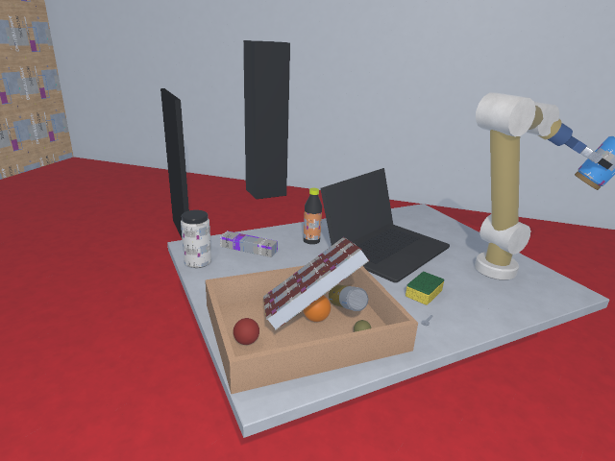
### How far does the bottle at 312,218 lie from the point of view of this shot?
~135 cm.

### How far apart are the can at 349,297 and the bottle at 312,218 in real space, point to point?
~46 cm.

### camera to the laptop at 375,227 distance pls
~147 cm.

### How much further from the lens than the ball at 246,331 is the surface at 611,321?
~123 cm.

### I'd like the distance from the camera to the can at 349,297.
~95 cm.

